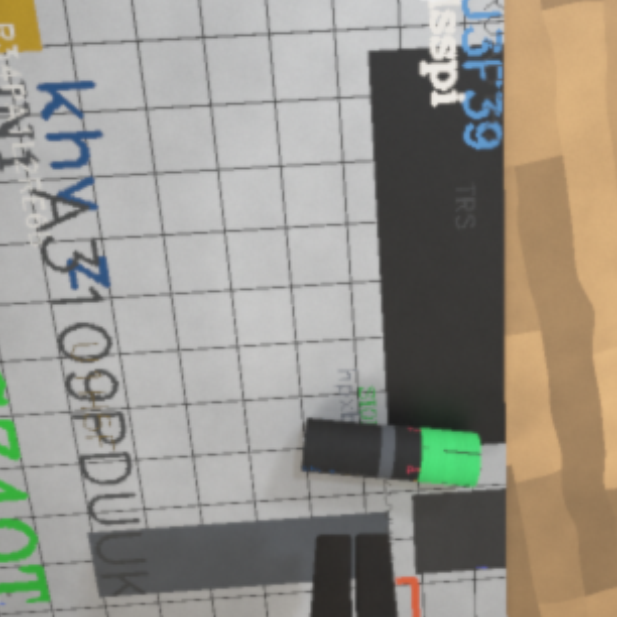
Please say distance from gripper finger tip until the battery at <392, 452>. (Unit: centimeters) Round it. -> Roughly 10 centimeters.
